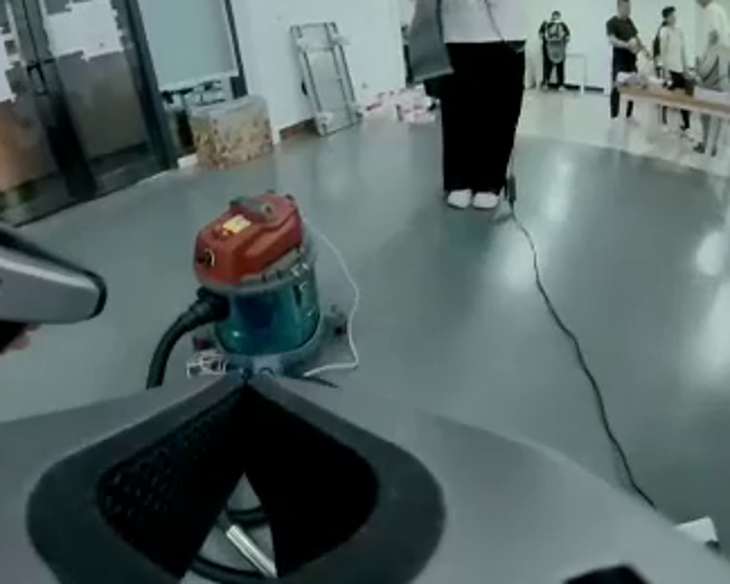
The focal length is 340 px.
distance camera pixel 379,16 Roughly 340.4 centimeters.
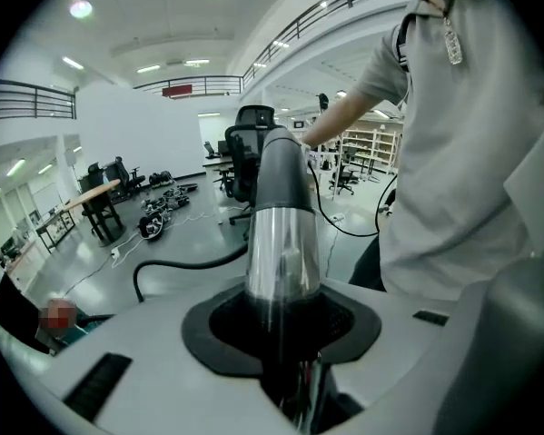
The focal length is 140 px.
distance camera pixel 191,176 Roughly 404.8 centimeters.
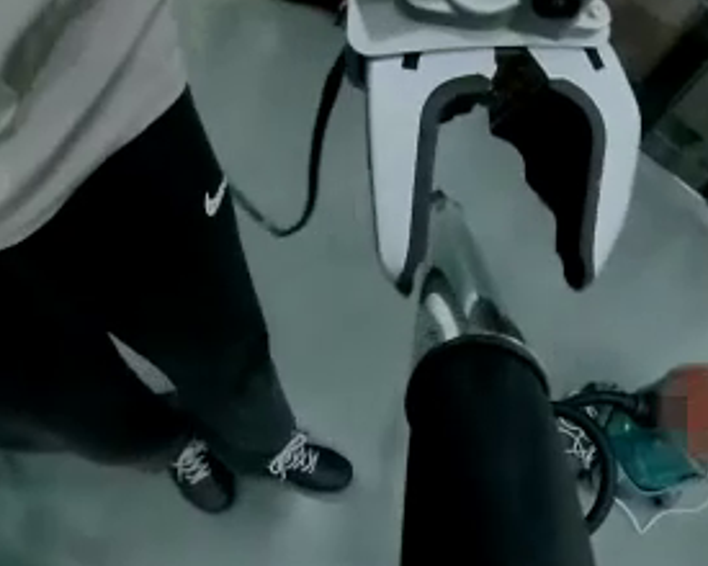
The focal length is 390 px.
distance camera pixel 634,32 Roughly 186.6 centimeters.
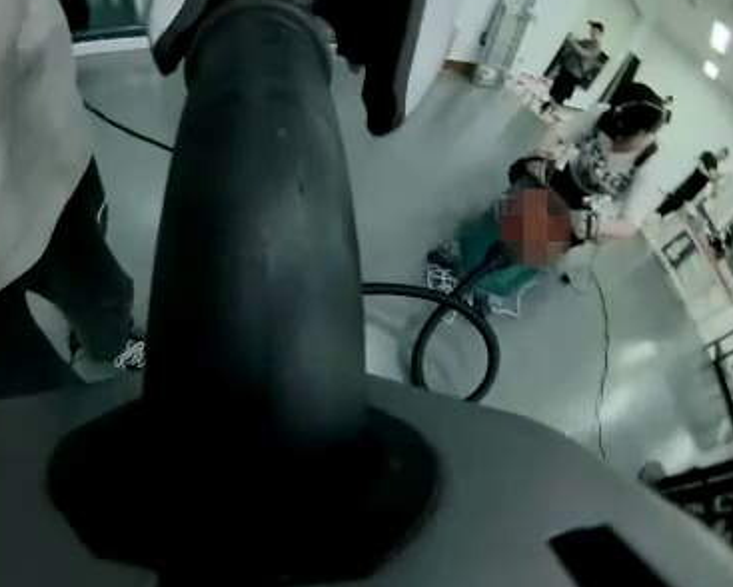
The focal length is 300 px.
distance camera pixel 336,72 Roughly 191.1 centimeters.
